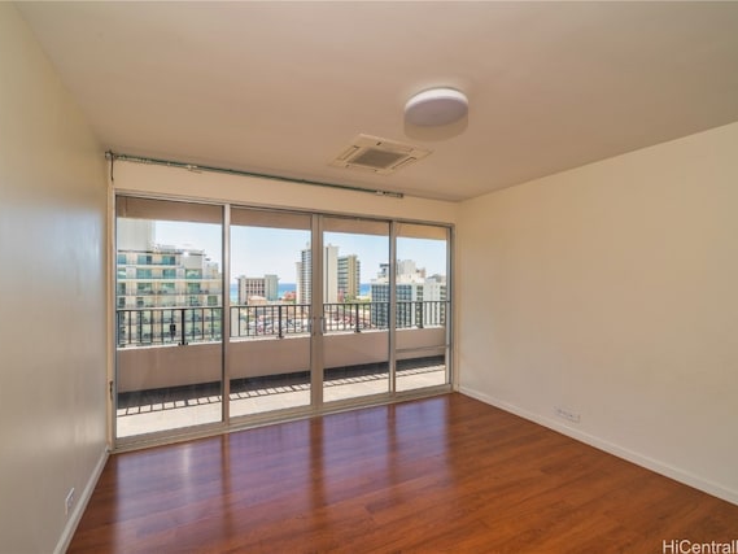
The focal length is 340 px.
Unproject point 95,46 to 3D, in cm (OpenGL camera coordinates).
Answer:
(-126, 106, -150)

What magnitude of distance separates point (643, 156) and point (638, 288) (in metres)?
1.05

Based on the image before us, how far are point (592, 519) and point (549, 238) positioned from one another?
2.36 meters

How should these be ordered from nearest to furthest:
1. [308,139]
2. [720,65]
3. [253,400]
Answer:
[720,65] → [308,139] → [253,400]

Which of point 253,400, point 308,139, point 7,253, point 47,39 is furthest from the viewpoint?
point 253,400

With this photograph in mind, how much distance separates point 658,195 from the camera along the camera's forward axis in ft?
8.91

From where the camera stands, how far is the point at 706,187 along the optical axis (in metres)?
2.49

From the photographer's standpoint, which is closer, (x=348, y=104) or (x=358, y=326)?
(x=348, y=104)

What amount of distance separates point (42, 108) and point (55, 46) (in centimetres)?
29

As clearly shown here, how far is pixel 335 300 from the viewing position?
3.85 m

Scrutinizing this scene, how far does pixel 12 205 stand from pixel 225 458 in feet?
7.66

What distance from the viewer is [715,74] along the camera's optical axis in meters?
1.84

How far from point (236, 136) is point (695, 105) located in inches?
117

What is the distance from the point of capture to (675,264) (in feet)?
8.63

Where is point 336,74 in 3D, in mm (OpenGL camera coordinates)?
(-175, 1053, -1762)

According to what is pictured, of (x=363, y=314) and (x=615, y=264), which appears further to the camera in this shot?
(x=363, y=314)

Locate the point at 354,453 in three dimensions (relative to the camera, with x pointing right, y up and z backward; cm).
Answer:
(-13, -150, -289)

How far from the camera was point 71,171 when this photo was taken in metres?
1.90

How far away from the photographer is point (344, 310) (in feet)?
12.9

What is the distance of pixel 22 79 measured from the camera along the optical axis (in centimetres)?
134

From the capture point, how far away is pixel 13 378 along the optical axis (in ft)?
4.16

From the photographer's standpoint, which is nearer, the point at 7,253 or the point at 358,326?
the point at 7,253

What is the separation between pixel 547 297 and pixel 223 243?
3270mm
